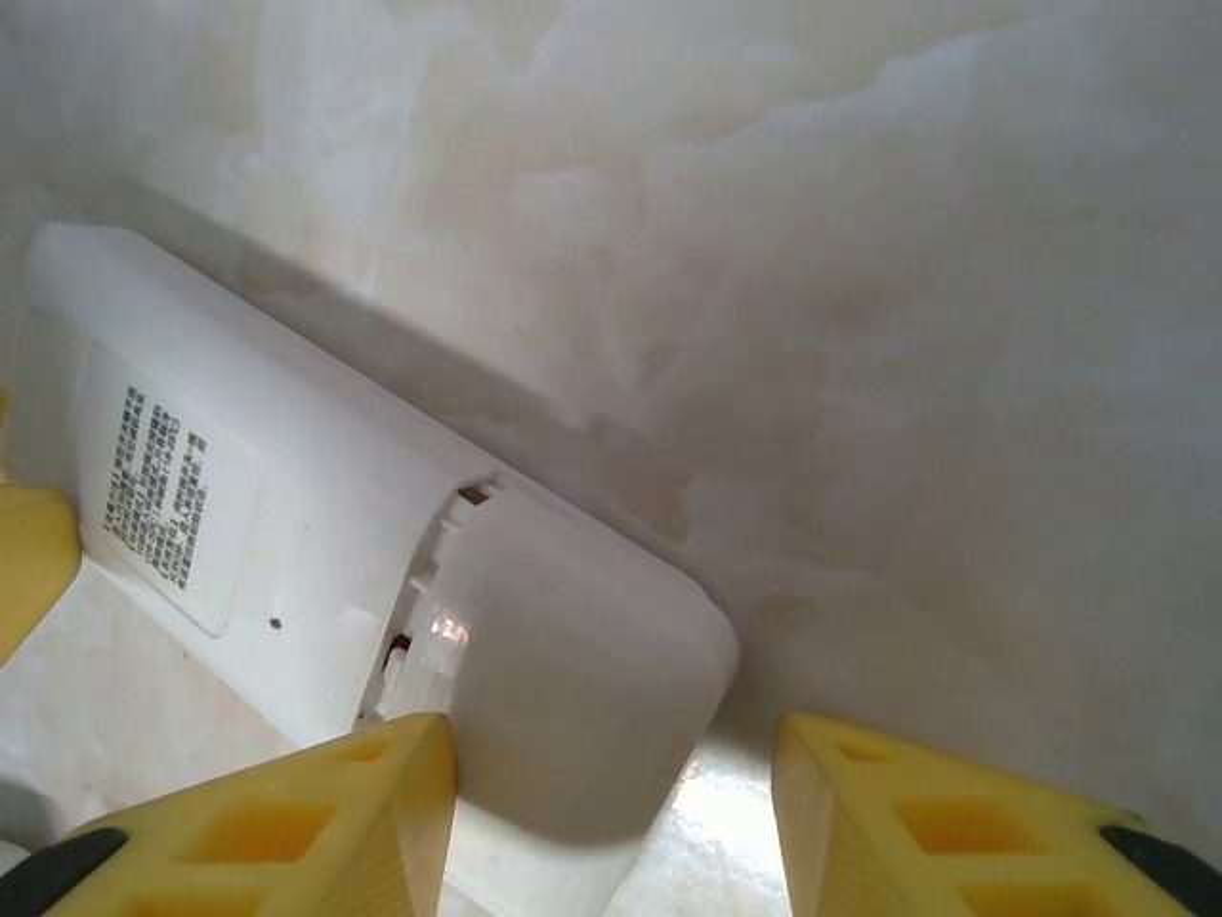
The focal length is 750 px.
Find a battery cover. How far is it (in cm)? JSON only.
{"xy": [573, 669], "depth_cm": 8.7}
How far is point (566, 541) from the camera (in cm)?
9.3
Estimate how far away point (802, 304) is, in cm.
8.7
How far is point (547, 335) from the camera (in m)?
0.10
